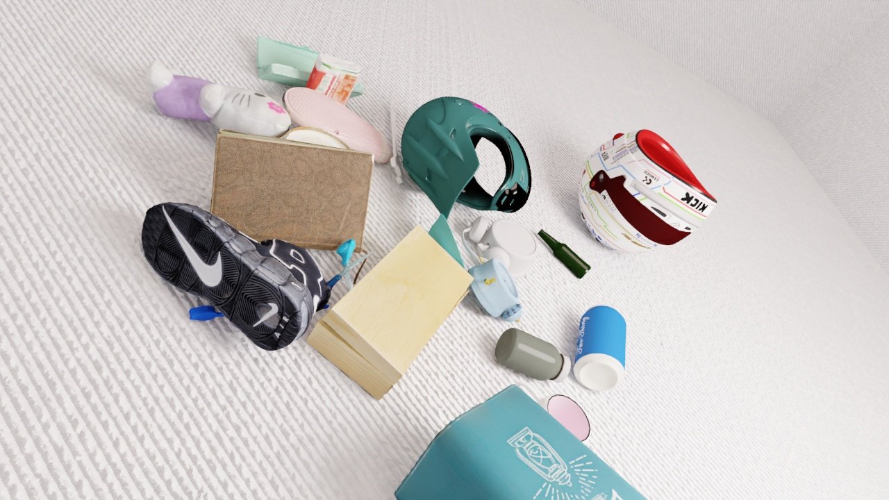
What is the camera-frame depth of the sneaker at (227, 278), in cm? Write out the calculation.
Edge pixels: (148, 209), (310, 324)
Real size across the line of sight ≈ 24.5 cm
Size in the image = √((310 − 148)² + (324 − 209)²) = 199 px
Focal length ≈ 640 px
Distance from the camera = focal length × real size / size in the image = 640 × 24.5 / 199 = 78.8 cm
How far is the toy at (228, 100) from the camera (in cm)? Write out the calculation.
Edge pixels: (146, 78), (291, 124)
Real size across the line of sight ≈ 22.8 cm
Size in the image = √((291 − 146)² + (124 − 78)²) = 152 px
Distance from the camera = focal length × real size / size in the image = 640 × 22.8 / 152 = 96.0 cm
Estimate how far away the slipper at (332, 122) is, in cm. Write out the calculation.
Edge pixels: (283, 97), (390, 147)
Real size across the line of sight ≈ 20.8 cm
Size in the image = √((390 − 283)² + (147 − 97)²) = 118 px
Distance from the camera = focal length × real size / size in the image = 640 × 20.8 / 118 = 112.8 cm
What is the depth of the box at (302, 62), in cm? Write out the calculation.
Edge pixels: (256, 59), (363, 84)
Real size across the line of sight ≈ 20.4 cm
Size in the image = √((363 − 256)² + (84 − 59)²) = 110 px
Distance from the camera = focal length × real size / size in the image = 640 × 20.4 / 110 = 118.7 cm
